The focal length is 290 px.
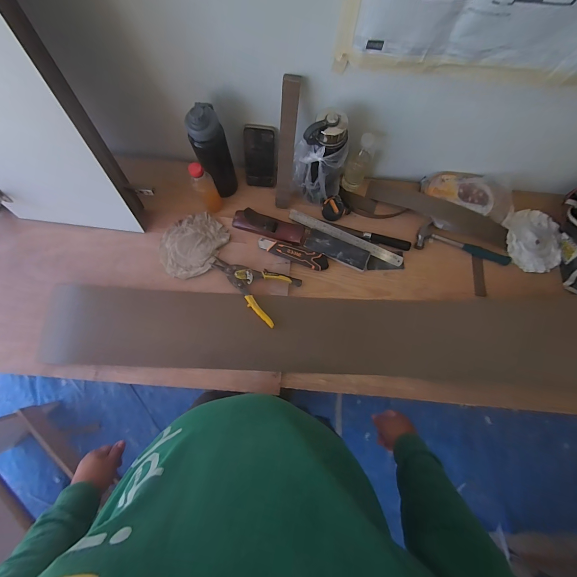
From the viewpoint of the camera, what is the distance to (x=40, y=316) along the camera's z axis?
0.769m

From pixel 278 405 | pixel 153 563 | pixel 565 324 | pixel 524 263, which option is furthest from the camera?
pixel 524 263

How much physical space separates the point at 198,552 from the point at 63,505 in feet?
1.448

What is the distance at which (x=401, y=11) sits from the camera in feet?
1.346

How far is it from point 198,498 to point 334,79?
70.5 cm

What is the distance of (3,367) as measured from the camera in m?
0.728

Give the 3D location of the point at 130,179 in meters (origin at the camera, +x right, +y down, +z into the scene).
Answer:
(-0.403, -0.279, 0.726)

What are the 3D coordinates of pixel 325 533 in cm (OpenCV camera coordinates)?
(2.5, 16.3, 19.0)

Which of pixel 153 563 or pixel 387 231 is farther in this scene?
pixel 387 231

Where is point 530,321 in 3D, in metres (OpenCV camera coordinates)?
(0.614, 0.083, 0.723)

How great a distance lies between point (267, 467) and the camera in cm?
24.3

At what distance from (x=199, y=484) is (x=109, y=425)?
1413 mm

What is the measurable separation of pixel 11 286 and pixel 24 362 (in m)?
0.213

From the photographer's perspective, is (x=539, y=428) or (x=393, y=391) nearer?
(x=393, y=391)

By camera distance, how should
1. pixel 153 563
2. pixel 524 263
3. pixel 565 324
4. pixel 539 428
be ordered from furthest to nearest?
pixel 539 428
pixel 524 263
pixel 565 324
pixel 153 563

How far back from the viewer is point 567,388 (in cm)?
72.8

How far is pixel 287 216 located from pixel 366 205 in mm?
227

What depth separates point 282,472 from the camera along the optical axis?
237 millimetres

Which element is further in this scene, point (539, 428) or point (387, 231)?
point (539, 428)

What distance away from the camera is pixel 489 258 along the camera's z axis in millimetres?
795

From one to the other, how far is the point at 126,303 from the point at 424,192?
0.860 meters

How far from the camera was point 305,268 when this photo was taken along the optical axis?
77.0 cm

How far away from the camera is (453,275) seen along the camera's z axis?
79.3cm
